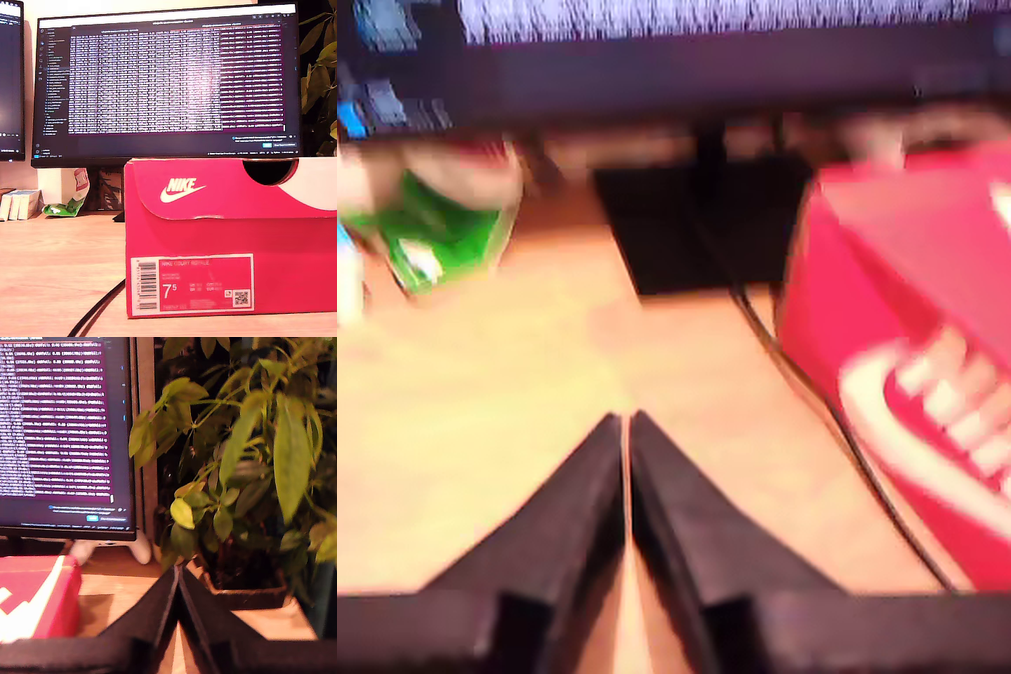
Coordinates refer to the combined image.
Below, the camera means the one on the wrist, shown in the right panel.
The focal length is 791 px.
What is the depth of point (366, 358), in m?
0.500
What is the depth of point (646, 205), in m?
0.637
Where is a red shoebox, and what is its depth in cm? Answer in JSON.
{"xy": [981, 358], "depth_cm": 35.9}
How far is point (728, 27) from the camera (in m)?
0.479
